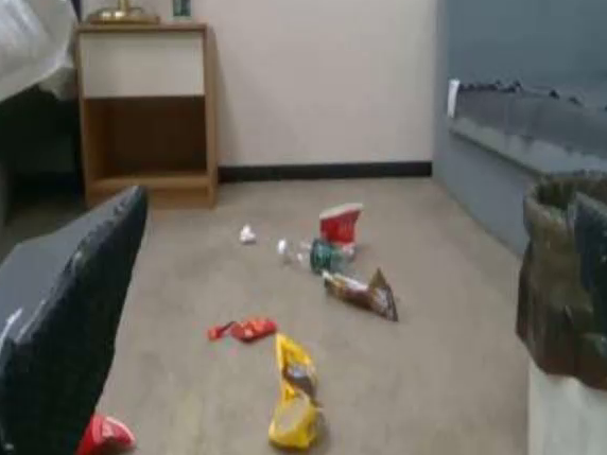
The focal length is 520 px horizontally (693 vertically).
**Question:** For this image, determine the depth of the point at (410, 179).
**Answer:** 1.980 metres

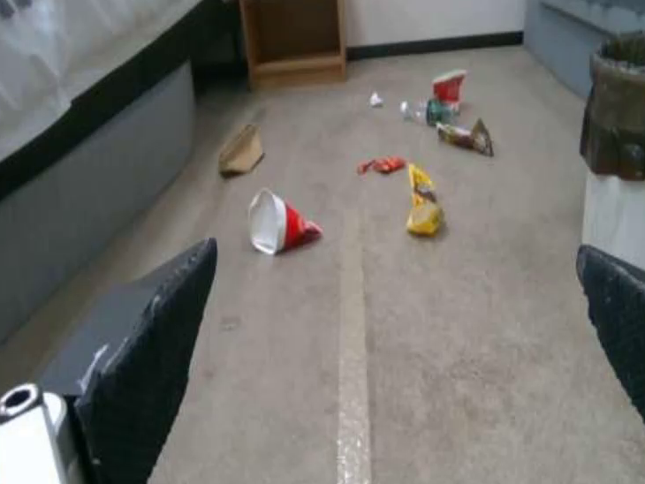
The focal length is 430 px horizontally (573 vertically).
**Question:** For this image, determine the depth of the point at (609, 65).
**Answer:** 0.595 metres

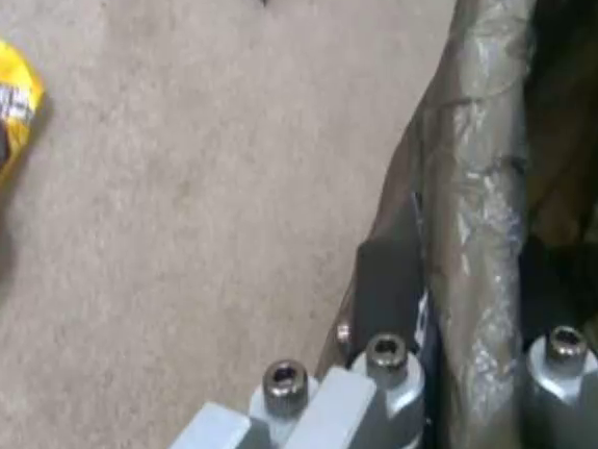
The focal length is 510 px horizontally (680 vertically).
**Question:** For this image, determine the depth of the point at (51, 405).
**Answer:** 0.363 metres

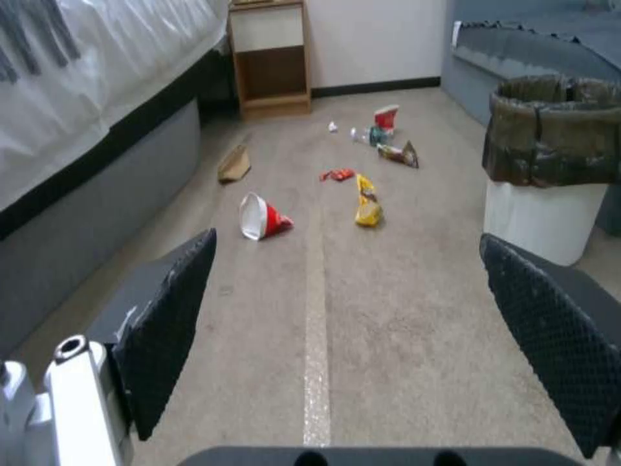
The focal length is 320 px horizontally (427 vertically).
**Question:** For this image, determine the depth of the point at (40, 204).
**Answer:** 0.596 metres

